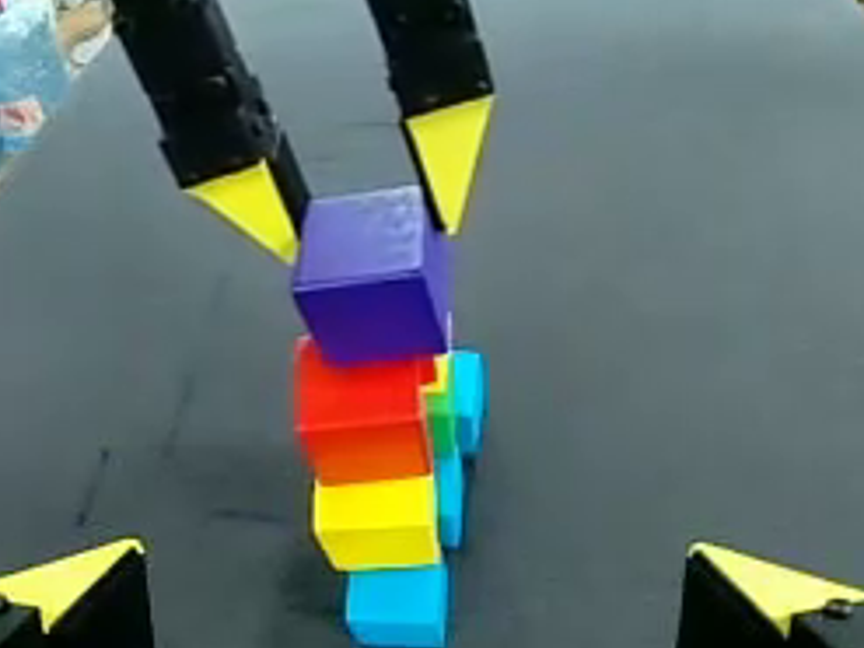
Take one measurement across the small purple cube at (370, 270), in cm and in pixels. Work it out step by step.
Real span ≈ 4.2 cm
Endpoints: (359, 192), (384, 362)
Span in the image = √((384 - 359)² + (362 - 192)²) = 172 px
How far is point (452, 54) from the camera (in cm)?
14.9
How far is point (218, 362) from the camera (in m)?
0.343
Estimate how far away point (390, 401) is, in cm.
17.8
